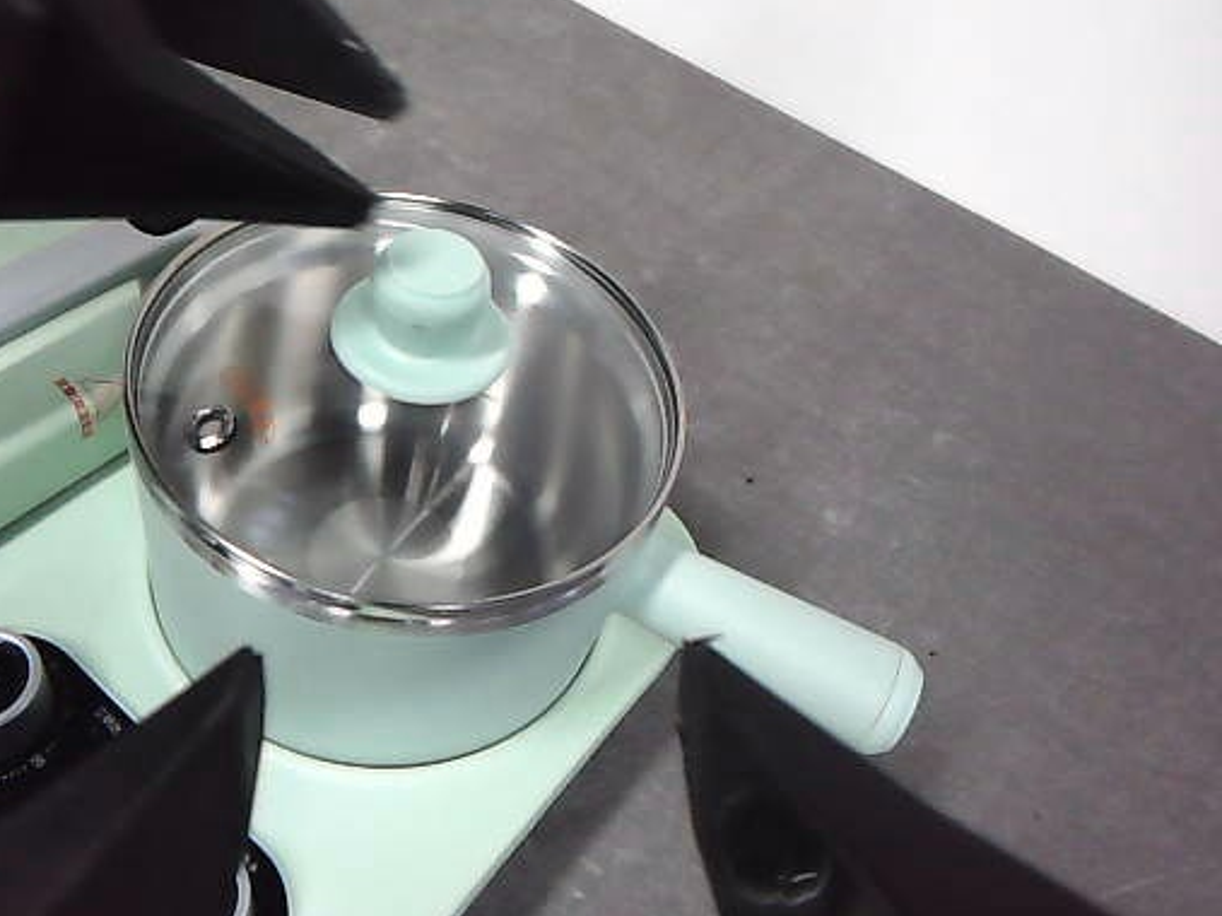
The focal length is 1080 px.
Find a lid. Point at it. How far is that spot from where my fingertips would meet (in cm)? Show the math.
Where the fingertips would meet: pixel (478, 681), depth ≈ 12.3 cm
Lid: pixel (463, 353), depth ≈ 28.2 cm
Forward = object depth - fingertip depth = 28.2 - 12.3 = 15.9 cm
Right of the fingertips ≈ -0.3 cm
Down from the fingertips ≈ -4.7 cm
Distance = √(forward² + right² + down²) = √(15.9² + (-0.3)² + (-4.7)²) = 16.6 cm
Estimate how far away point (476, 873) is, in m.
0.307
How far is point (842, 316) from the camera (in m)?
0.579
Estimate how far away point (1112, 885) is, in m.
0.391
